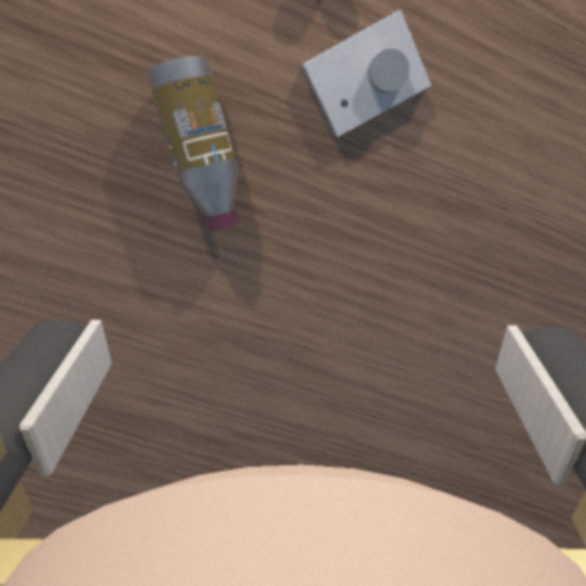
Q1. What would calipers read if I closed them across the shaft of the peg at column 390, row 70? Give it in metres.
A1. 0.034

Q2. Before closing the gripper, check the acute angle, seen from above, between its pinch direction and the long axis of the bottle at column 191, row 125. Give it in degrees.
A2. 76

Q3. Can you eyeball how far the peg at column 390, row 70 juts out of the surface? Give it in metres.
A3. 0.013

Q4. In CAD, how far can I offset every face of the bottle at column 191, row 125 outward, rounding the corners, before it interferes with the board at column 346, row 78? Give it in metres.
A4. 0.080

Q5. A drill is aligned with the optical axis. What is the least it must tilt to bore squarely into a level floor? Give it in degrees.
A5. 17

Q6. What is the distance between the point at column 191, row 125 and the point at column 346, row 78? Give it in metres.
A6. 0.145

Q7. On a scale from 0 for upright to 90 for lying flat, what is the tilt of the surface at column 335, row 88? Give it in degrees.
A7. 90

